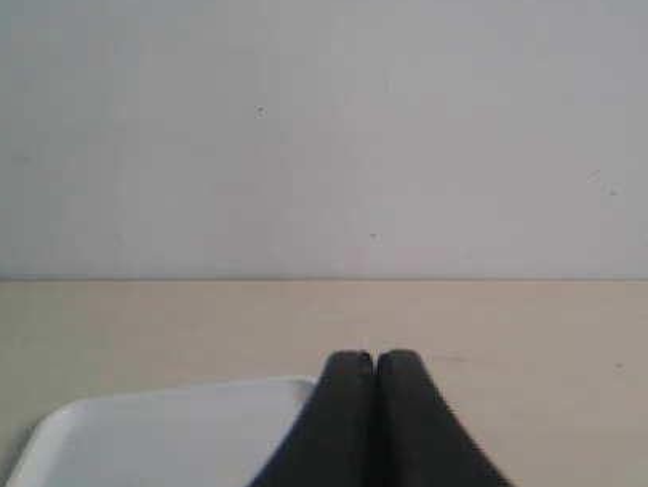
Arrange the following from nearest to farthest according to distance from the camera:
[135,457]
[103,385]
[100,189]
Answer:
1. [135,457]
2. [103,385]
3. [100,189]

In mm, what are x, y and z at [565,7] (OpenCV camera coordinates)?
(192, -187, 608)

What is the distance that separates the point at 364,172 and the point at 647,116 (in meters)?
0.244

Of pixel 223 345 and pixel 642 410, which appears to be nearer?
pixel 642 410

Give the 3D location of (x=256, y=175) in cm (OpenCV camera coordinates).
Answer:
(-6.1, -6.2, 71.7)

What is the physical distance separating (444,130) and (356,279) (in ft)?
0.554

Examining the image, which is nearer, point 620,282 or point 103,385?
point 103,385

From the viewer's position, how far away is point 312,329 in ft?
2.182

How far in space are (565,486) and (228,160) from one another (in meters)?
0.401

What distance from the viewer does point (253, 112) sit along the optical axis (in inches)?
27.19

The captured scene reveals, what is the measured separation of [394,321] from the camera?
665mm

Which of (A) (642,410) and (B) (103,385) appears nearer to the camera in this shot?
(A) (642,410)

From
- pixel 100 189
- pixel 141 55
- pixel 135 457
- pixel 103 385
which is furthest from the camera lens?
pixel 100 189

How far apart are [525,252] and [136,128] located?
0.368 m

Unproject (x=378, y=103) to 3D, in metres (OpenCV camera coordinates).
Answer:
(0.047, -0.120, 0.669)

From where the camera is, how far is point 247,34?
2.162 ft

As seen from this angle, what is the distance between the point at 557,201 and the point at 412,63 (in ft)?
0.582

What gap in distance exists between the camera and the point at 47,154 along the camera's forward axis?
0.741m

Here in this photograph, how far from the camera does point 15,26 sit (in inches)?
27.08

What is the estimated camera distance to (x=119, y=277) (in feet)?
2.598

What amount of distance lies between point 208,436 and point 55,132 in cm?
34.5

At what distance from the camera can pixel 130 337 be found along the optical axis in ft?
2.231

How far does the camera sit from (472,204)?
697 millimetres
